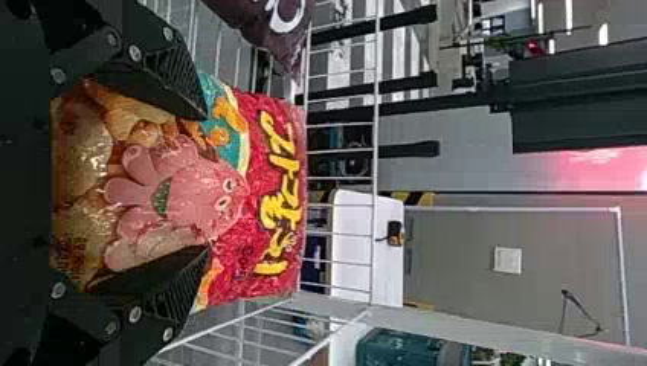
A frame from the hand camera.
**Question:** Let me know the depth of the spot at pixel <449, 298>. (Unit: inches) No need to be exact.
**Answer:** Approx. 71 in

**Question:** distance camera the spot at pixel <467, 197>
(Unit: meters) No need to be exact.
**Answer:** Approx. 1.83 m

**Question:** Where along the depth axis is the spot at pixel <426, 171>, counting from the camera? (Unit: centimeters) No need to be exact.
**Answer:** Approx. 192 cm

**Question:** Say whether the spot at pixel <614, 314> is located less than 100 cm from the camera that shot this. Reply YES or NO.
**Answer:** NO

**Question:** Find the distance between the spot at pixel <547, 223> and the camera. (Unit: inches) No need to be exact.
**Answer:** Approx. 64 in

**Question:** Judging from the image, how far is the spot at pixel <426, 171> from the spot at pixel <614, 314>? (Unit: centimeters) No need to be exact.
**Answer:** Approx. 108 cm

